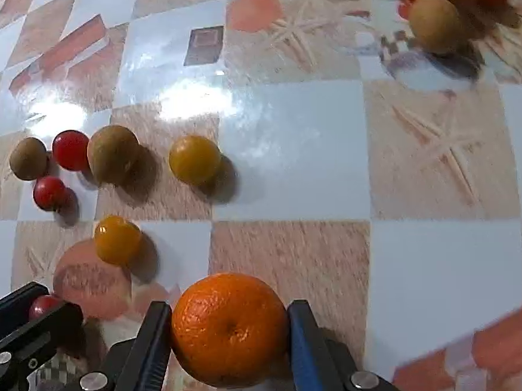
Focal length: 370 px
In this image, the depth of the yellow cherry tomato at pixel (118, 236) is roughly 15 centimetres.
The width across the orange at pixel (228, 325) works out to 4 centimetres.
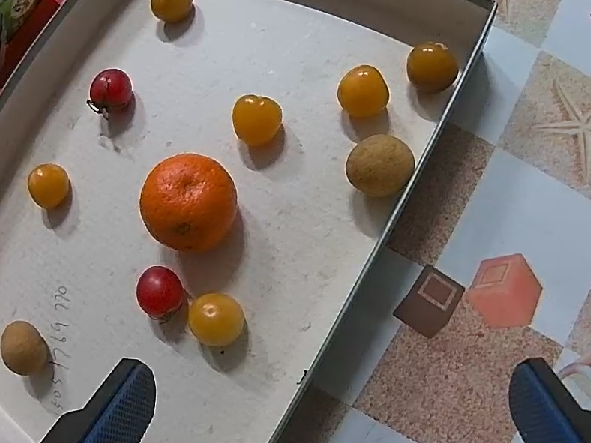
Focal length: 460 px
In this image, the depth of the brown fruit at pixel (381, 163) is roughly 17 centimetres.
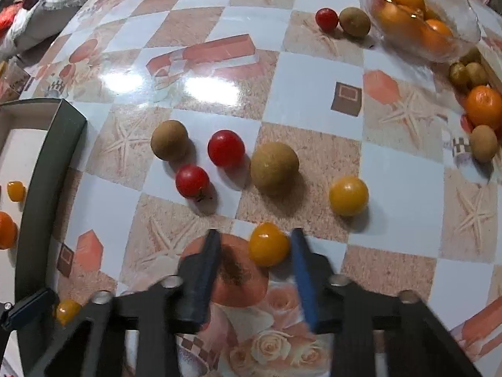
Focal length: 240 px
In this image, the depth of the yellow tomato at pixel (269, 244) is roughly 11 centimetres.
